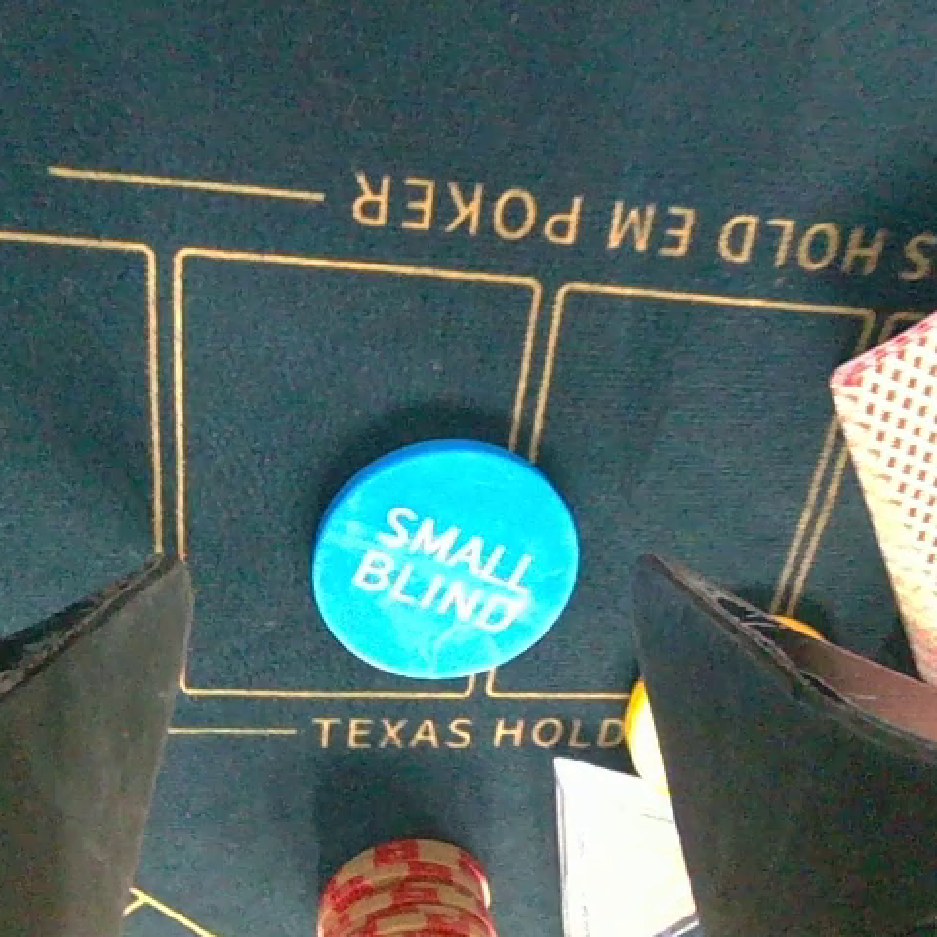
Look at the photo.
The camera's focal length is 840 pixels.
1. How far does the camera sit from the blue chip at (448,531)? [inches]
6
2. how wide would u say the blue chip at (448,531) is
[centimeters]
5
